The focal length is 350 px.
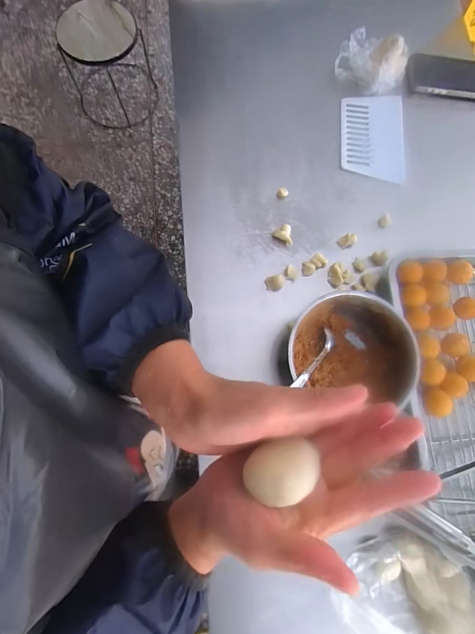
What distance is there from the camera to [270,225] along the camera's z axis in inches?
23.23

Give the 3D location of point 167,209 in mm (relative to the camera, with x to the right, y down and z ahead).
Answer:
(-302, -463, 1496)

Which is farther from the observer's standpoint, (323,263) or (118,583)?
(323,263)

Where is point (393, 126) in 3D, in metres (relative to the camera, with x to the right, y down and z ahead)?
(0.302, -0.368, 0.672)

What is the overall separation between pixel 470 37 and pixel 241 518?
1144 millimetres

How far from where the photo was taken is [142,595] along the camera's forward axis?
206mm

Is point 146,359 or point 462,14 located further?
point 462,14

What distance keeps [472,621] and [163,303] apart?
0.57 m

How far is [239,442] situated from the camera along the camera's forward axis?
0.668 feet

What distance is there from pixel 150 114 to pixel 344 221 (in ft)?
4.73

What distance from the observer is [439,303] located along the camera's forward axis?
1.758 feet

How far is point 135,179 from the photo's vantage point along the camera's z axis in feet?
4.88

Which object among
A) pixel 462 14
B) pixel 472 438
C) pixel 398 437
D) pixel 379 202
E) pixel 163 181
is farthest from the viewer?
pixel 163 181

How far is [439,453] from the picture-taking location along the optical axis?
0.56m

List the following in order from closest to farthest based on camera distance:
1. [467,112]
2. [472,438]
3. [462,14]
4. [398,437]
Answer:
[398,437], [472,438], [467,112], [462,14]

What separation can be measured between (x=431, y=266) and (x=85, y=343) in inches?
20.46

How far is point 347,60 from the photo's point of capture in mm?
686

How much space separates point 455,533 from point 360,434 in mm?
357

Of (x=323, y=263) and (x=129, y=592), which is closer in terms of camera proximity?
(x=129, y=592)

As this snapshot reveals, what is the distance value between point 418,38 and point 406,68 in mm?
324

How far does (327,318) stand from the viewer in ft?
1.80

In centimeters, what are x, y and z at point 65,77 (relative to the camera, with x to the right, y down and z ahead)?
(-80.8, -112.6, 163.1)

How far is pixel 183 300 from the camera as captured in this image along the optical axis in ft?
0.81
